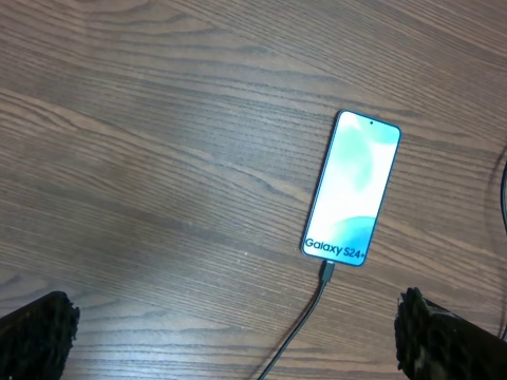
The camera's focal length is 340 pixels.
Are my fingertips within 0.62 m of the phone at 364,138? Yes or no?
Yes
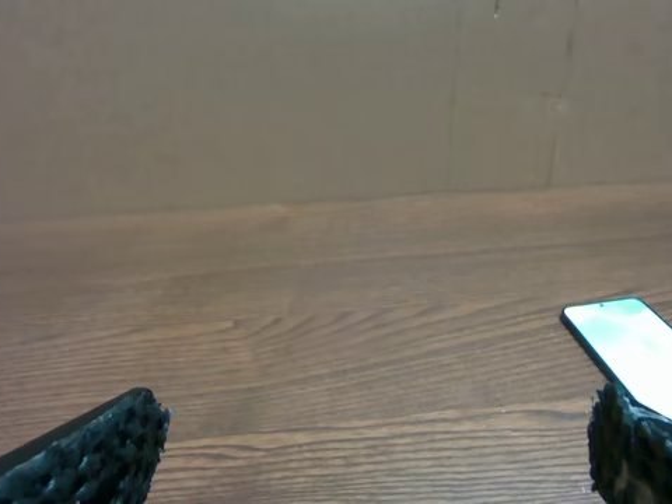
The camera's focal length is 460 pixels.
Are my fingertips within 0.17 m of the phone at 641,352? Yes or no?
No
